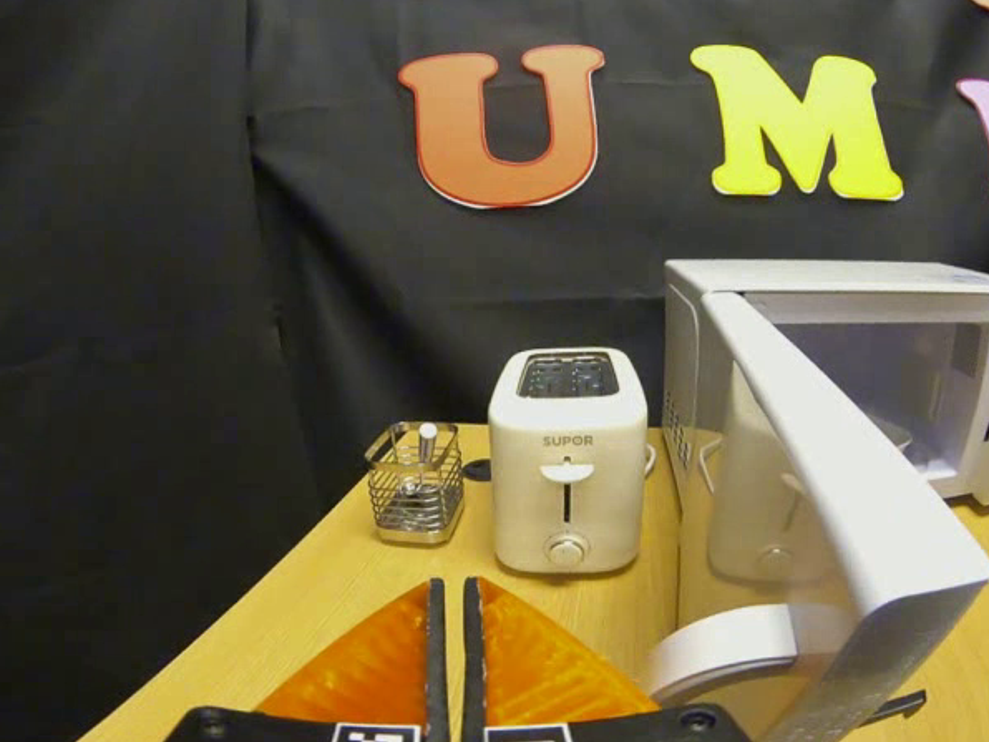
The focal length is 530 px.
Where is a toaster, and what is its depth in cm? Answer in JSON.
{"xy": [568, 397], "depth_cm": 40.2}
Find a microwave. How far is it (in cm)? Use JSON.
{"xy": [827, 444], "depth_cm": 13.5}
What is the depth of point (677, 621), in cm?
31.5
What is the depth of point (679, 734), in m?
0.060
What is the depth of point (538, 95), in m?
0.689
